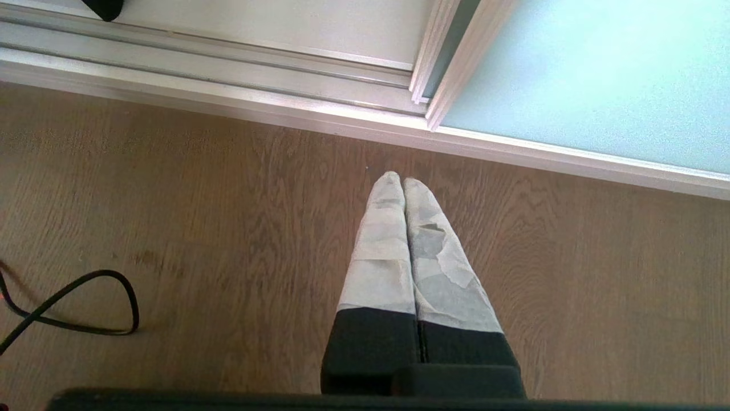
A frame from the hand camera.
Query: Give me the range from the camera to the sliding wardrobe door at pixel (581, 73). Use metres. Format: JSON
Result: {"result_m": 0.367}
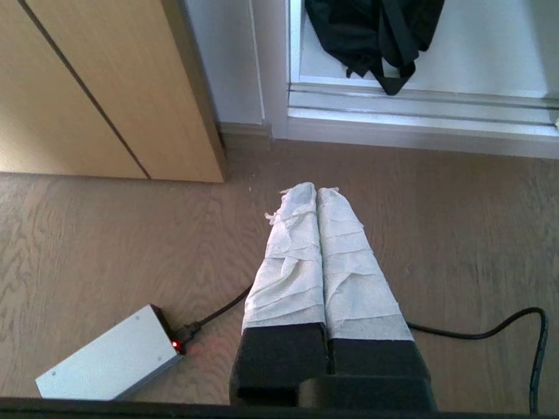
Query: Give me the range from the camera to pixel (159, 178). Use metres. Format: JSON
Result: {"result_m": 0.772}
